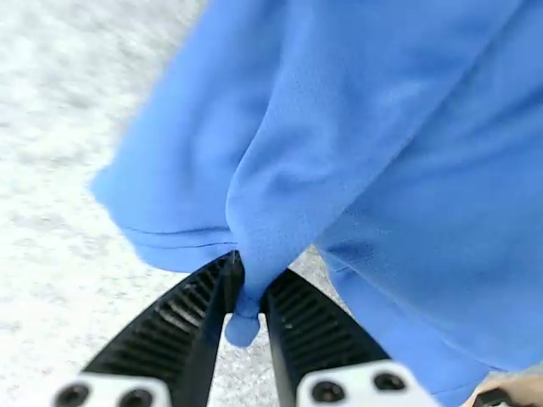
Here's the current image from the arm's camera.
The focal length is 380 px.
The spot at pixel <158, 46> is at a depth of 0.14 m.
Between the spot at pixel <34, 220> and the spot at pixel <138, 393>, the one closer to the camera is the spot at pixel <138, 393>.
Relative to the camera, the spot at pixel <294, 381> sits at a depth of 0.08 m.
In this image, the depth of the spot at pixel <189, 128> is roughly 0.14 m.
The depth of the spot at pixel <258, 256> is 0.13 m.
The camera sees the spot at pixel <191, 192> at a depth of 0.15 m.
